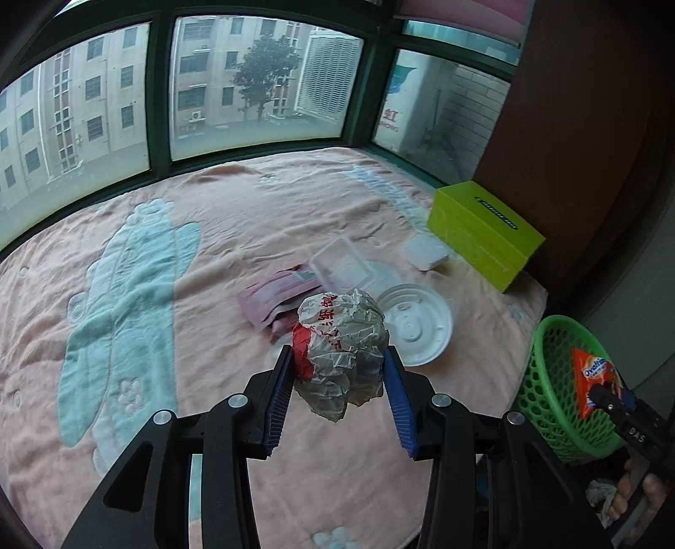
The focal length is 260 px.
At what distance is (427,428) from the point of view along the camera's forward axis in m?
0.066

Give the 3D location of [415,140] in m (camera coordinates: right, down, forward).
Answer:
(0.338, -0.631, 0.952)

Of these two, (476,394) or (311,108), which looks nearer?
(476,394)

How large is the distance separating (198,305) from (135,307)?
0.285 ft

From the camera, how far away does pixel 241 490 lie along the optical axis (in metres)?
0.043

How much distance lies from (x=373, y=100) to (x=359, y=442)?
0.895m

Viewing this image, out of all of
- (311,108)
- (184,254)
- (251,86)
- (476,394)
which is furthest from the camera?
(311,108)

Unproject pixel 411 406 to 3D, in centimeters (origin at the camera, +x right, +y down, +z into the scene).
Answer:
(2.4, 3.8, 7.5)

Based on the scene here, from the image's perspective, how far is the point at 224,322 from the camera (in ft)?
0.874

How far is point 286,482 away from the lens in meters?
0.170

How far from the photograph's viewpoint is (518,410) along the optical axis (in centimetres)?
28.1

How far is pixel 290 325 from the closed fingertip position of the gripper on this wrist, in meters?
0.143

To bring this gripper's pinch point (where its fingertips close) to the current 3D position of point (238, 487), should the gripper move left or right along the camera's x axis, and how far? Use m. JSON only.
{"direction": "left", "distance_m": 0.022}

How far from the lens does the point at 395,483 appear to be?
0.180m

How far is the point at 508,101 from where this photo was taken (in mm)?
336

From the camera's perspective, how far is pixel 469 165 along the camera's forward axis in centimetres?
104.1

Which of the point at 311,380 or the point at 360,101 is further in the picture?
the point at 360,101

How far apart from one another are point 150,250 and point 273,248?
194 millimetres

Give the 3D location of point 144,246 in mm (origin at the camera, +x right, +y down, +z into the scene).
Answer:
(-295, -63, 316)

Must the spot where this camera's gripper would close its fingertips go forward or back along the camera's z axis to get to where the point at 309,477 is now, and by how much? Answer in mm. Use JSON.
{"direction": "forward", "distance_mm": 46}

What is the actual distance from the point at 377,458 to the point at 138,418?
0.754 ft

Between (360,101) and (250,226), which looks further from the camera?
(360,101)

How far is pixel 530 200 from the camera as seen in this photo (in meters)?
0.401

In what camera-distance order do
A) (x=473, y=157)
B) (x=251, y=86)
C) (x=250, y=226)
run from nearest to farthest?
(x=250, y=226) → (x=251, y=86) → (x=473, y=157)

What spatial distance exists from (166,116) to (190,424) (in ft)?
2.012

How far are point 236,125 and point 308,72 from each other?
0.847 ft

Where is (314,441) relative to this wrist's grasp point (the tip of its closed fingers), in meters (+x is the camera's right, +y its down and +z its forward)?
(-0.020, 0.101, 0.069)
